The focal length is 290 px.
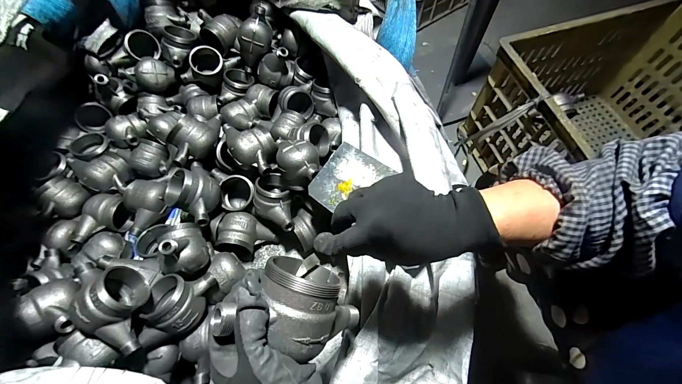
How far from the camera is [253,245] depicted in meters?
0.62

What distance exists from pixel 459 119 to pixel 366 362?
0.79m

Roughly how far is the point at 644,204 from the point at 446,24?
1.17 m

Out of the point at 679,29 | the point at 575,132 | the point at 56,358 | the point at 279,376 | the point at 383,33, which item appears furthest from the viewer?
the point at 679,29

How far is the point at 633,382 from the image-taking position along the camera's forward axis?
0.21 m

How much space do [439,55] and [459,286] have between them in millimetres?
922

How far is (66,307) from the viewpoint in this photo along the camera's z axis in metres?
0.47

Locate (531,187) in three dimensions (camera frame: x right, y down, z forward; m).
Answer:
(0.184, -0.005, 0.283)

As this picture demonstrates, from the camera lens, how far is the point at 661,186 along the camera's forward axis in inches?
9.33

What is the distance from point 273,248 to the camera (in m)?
0.67

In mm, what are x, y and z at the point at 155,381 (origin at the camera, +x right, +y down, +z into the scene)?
(-247, 253, 393)

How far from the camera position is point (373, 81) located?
1.875 ft

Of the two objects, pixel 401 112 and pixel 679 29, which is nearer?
pixel 401 112

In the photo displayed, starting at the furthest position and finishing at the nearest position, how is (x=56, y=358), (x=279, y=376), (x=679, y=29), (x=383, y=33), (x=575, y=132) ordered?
(x=679, y=29) → (x=383, y=33) → (x=575, y=132) → (x=56, y=358) → (x=279, y=376)

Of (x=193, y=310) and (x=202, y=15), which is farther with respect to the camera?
(x=202, y=15)

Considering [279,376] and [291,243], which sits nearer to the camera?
[279,376]

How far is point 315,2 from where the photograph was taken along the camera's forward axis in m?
0.71

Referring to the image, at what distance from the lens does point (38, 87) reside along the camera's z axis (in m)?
0.71

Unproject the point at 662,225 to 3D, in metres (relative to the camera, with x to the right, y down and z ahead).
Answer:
(0.253, 0.026, 0.231)

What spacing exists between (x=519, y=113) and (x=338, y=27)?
1.419 feet

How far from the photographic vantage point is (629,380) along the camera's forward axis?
0.22m

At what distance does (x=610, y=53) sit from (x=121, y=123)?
1298 mm

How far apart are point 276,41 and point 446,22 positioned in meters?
0.72
